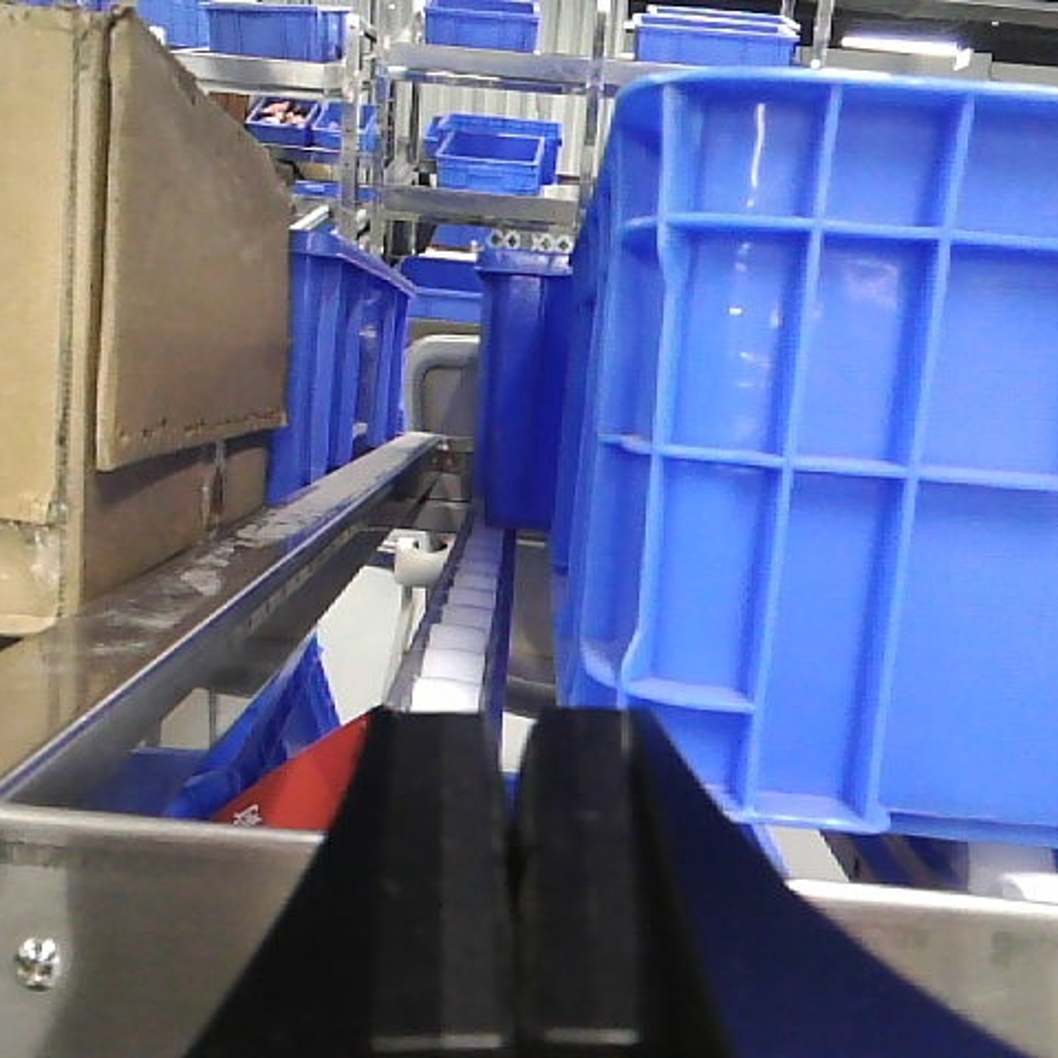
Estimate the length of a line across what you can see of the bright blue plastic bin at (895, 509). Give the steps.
Physical span ≈ 17.1 cm
Opposite edges: (879, 831), (918, 80)
Span in the image = √((918 − 879)² + (831 − 80)²) = 752 px
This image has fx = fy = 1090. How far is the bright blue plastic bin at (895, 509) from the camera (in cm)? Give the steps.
Depth = focal length × physical span ÷ span in the image = 1090 × 17.1 ÷ 752 = 24.8 cm
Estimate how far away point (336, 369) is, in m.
0.717
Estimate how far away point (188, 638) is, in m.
0.335
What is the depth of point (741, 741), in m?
0.263
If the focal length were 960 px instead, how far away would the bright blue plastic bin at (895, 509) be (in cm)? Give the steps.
Depth = focal length × physical span ÷ span in the image = 960 × 17.1 ÷ 752 = 21.8 cm
